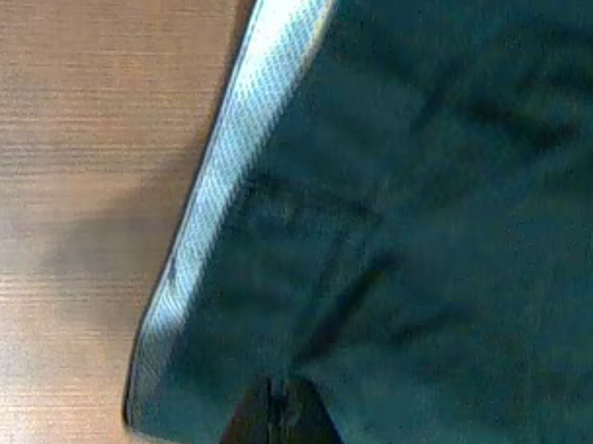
(1) What depth would a depth sensor at the camera report for the surface at (248, 263)?
A) 35.0 centimeters
B) 20.9 centimeters
C) 58.7 centimeters
Solution: B
(2) At what distance from the camera does the pale strip at (244, 145) appear?
A) 10.0 centimeters
B) 19.2 centimeters
C) 36.7 centimeters
D) 70.3 centimeters
Solution: B
(3) Which sits closer to the camera, the surface at (324, 291) or the surface at (96, 150), in this frame?
A) the surface at (324, 291)
B) the surface at (96, 150)
Solution: B
(4) Depth of the surface at (305, 61) from the viewer?
A) 29.6 centimeters
B) 18.2 centimeters
Solution: B
